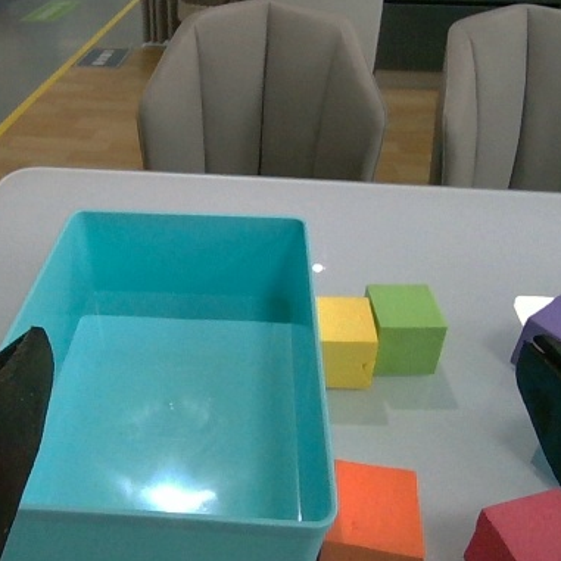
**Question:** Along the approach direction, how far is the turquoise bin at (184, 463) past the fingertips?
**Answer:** 239 mm

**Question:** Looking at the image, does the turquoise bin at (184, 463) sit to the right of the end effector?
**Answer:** no

